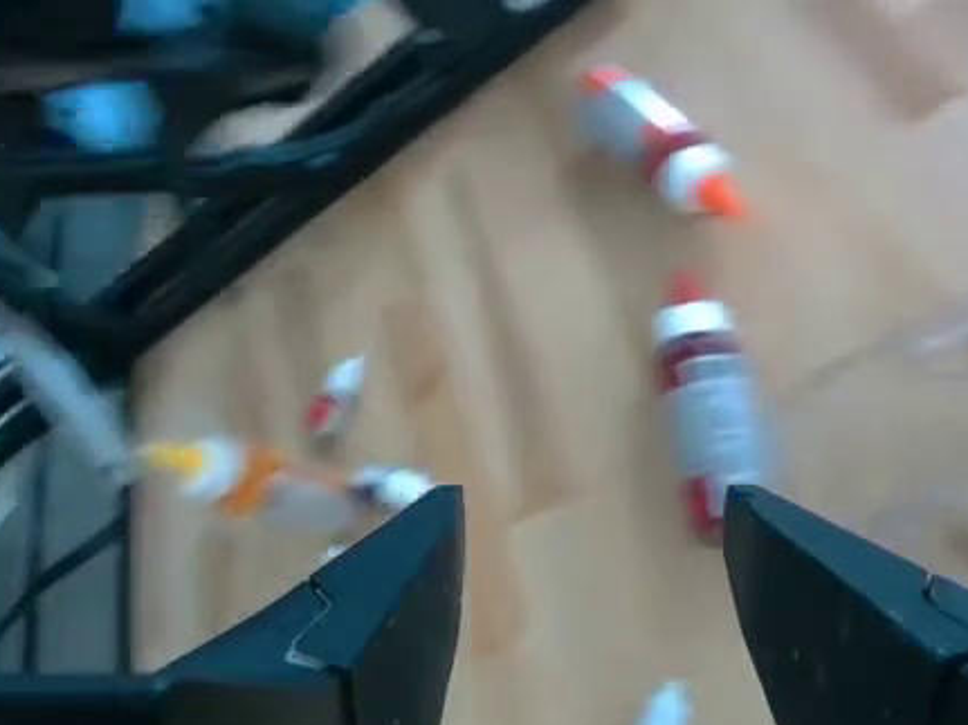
Is the red-capped bottles at (708, 414) left or right of the gripper, and by how much?
Options: right by 52 millimetres | left by 52 millimetres

right by 52 millimetres

Along the approach axis only, how far from the fingertips to the red-capped bottles at (708, 414)?
Options: 160 millimetres | 80 millimetres | 113 millimetres

160 millimetres

